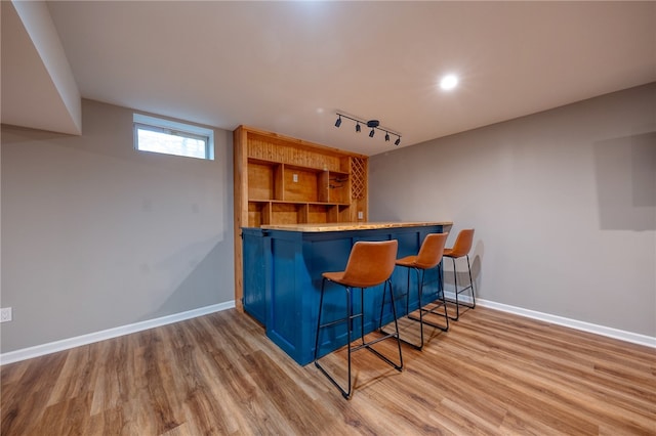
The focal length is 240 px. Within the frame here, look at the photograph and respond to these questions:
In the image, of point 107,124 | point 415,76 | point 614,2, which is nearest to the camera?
point 614,2

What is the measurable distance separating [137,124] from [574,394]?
432 cm

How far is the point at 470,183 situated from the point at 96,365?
13.8ft

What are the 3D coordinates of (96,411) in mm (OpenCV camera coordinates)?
(-1376, 1156, 1437)

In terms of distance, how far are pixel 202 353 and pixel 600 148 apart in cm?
407

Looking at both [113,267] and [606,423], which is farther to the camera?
[113,267]

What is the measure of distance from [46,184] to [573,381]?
4347mm

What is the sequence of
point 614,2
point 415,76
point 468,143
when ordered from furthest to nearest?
point 468,143 > point 415,76 > point 614,2

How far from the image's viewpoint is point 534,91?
7.14 ft

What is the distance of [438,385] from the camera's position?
1633 millimetres

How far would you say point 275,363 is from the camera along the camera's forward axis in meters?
1.88

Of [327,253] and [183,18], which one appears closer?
[183,18]

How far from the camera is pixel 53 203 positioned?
2088 mm

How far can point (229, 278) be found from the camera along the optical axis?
304cm

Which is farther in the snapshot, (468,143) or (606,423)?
(468,143)

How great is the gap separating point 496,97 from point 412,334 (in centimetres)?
240

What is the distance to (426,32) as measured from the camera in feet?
4.87

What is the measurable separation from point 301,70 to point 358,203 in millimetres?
2871

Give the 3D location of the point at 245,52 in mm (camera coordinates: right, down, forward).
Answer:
(-568, -1139, 1661)

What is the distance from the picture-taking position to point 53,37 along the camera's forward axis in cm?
141

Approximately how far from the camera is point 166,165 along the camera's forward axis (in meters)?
2.62

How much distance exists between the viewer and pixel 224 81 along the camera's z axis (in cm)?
199

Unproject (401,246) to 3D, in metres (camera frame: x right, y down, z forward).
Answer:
(0.82, 0.32, 2.72)
